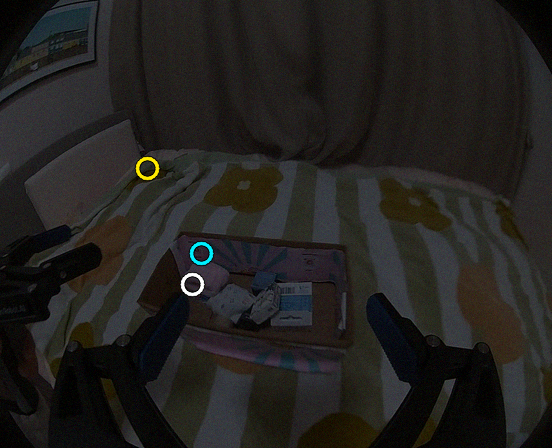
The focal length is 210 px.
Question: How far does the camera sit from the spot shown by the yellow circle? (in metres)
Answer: Depth: 0.624m.

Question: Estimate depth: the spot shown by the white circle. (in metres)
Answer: 0.352m from the camera.

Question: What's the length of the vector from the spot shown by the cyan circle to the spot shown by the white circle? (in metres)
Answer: That's roughly 0.057m.

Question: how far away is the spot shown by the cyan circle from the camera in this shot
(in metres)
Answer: Roughly 0.367m.

